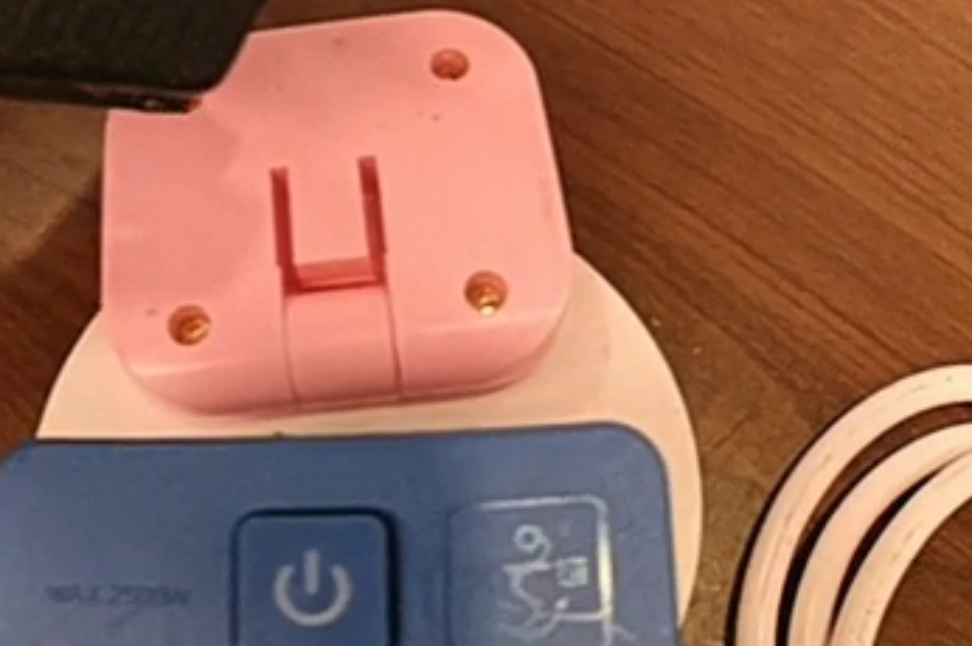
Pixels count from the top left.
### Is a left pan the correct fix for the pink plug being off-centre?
Yes

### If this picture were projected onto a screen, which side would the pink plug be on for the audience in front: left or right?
Left

